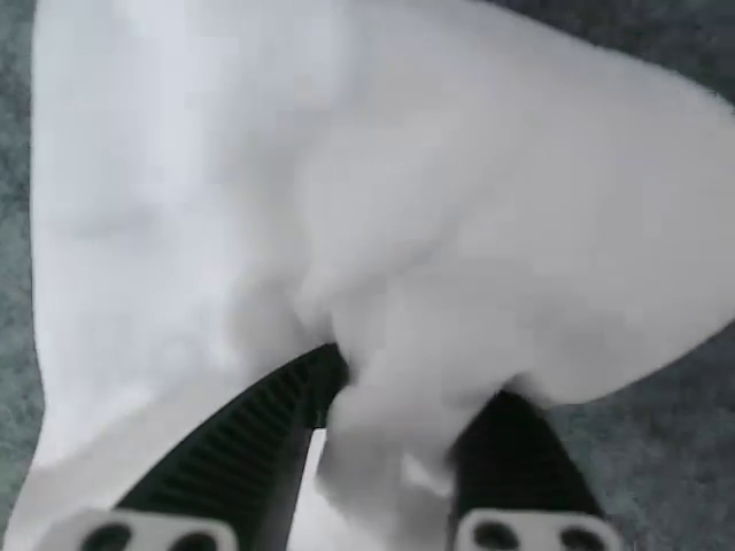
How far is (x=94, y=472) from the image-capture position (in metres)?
0.174

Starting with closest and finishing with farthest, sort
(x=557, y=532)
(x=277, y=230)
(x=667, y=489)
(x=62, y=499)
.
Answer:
1. (x=557, y=532)
2. (x=667, y=489)
3. (x=277, y=230)
4. (x=62, y=499)

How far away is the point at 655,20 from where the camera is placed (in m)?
0.092

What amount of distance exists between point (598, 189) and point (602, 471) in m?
0.066

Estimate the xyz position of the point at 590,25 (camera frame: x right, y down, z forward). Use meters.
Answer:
(0.039, -0.046, 0.095)

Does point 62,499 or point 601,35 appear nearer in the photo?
point 601,35

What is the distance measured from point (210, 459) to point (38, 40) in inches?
3.80

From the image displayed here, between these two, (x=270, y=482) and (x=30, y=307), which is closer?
(x=270, y=482)

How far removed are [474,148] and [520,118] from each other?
0.49 inches

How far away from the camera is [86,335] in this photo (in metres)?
0.160

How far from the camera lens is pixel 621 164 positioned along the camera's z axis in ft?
0.405

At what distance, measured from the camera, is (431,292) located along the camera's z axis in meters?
0.140

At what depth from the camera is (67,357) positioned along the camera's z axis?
16.1cm

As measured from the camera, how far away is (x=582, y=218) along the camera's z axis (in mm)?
128

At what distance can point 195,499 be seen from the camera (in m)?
0.103

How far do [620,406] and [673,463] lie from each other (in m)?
0.017

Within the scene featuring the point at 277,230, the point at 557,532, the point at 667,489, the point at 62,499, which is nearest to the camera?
the point at 557,532

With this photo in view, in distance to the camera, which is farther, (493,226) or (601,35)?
(493,226)

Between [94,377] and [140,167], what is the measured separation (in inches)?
2.77

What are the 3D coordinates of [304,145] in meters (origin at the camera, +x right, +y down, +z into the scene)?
(-0.020, -0.035, 0.137)

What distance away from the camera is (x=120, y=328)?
16.0 centimetres

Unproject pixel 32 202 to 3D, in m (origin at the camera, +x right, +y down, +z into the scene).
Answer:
(-0.080, -0.017, 0.120)

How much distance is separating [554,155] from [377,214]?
46 mm
